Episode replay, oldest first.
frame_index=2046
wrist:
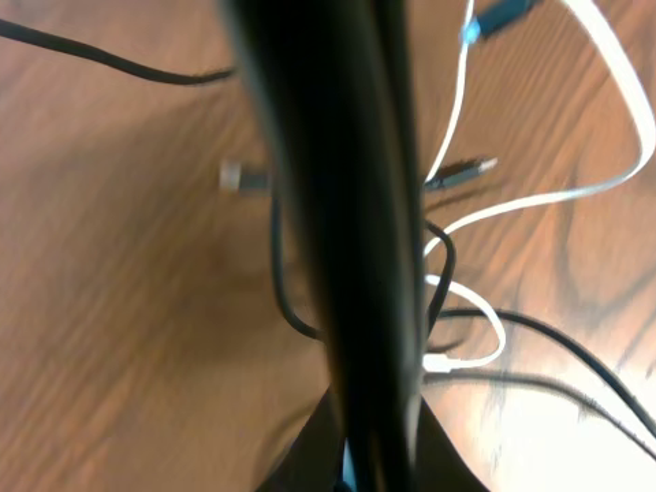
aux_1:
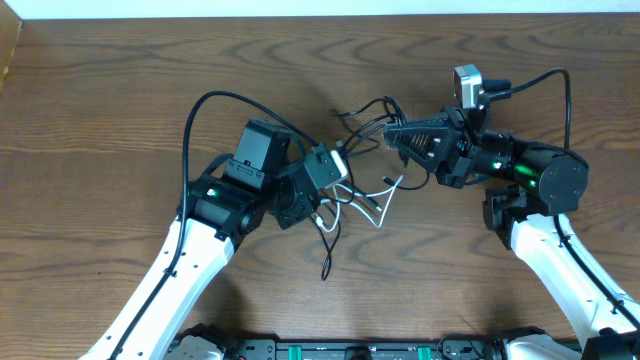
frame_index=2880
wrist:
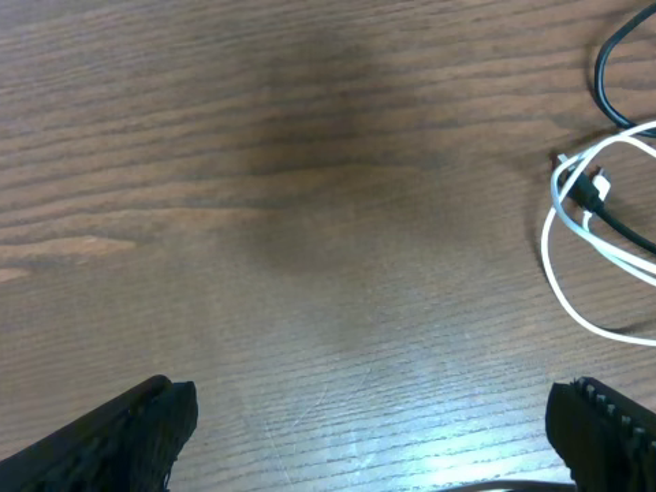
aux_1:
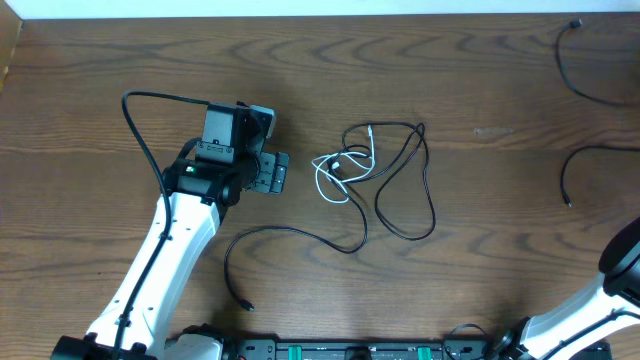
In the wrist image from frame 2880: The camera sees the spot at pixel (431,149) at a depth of 24 cm.
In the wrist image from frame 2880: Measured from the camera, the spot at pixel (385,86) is 25 cm away.
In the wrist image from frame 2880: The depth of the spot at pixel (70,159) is 26 cm.
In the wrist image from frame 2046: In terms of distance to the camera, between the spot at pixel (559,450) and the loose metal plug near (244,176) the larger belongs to the loose metal plug near (244,176).
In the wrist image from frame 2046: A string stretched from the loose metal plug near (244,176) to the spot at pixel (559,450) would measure 26 cm.
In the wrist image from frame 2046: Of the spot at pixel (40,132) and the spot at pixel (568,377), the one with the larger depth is the spot at pixel (40,132).
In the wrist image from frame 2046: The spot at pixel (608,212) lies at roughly 25 cm from the camera.
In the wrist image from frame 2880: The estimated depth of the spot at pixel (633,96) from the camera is 23 cm.
